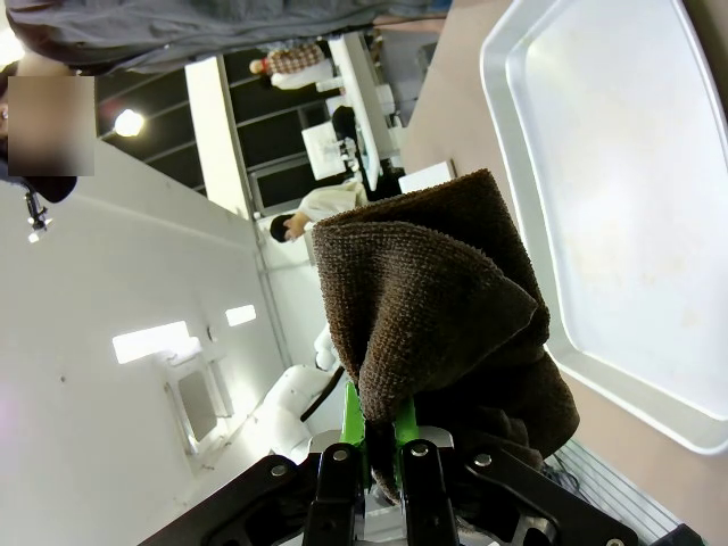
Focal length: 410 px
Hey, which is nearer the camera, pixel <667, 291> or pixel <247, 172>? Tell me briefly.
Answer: Of the two, pixel <667, 291> and pixel <247, 172>, the one nearest the camera is pixel <667, 291>.
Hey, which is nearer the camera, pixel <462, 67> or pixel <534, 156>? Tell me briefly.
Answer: Of the two, pixel <462, 67> and pixel <534, 156>, the one nearest the camera is pixel <534, 156>.
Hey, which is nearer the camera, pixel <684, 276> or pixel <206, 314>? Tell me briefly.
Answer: Of the two, pixel <684, 276> and pixel <206, 314>, the one nearest the camera is pixel <684, 276>.
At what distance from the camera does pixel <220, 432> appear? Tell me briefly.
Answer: The z-distance from the camera to pixel <220, 432> is 3373 millimeters.
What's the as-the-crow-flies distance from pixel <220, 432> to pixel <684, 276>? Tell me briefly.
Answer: From pixel <220, 432> to pixel <684, 276> it is 3736 millimeters.
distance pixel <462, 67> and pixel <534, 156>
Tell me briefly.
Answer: Measured point to point, pixel <462, 67> and pixel <534, 156> are 209 millimeters apart.
